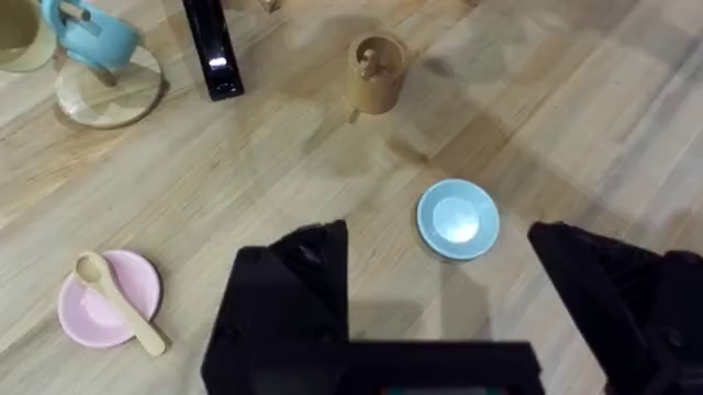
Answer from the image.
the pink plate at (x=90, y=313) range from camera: 332 mm
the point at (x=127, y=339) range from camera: 322 mm
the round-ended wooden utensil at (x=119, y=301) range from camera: 323 mm
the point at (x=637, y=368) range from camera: 149 mm
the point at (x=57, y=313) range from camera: 334 mm
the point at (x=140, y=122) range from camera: 397 mm
